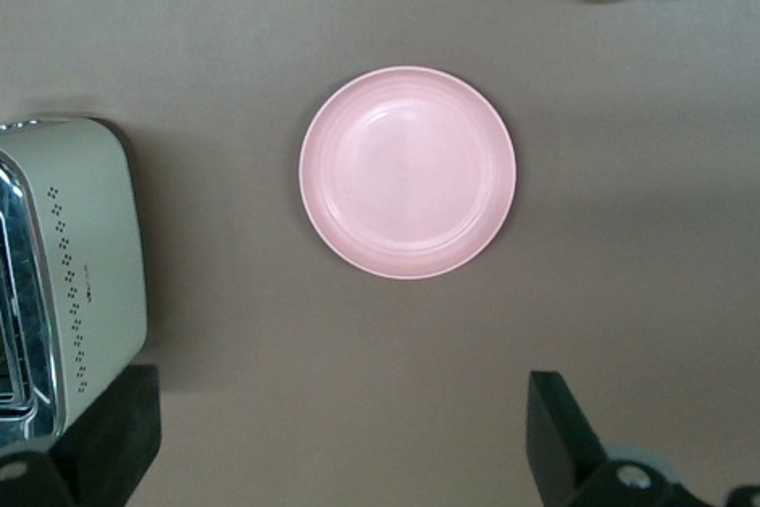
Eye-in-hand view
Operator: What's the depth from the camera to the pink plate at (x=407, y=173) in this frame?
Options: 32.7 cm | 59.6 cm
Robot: 59.6 cm
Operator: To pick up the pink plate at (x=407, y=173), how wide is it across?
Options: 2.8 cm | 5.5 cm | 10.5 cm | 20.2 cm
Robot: 20.2 cm
